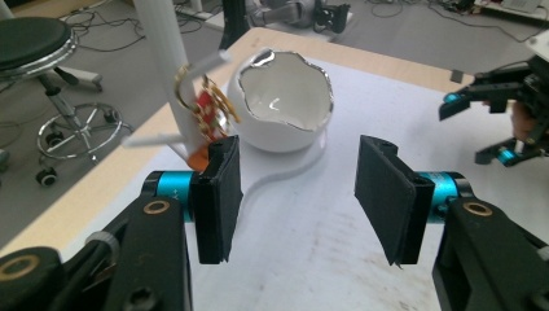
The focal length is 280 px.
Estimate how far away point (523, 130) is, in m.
0.34
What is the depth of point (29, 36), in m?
0.84
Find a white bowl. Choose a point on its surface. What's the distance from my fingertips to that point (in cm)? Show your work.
Where the fingertips would meet: pixel (298, 174), depth: about 11.4 cm
White bowl: pixel (279, 92), depth: about 38.8 cm
Ahead = object depth - fingertip depth = 38.8 - 11.4 = 27.4 cm
Right of the fingertips: about -0.4 cm
Down from the fingertips: about -9.4 cm
Total distance = sqrt(ahead^2 + right^2 + down^2) = sqrt(27.4^2 + (-0.4)^2 + (-9.4)^2) = 29.0 cm
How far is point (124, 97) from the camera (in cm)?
144.5
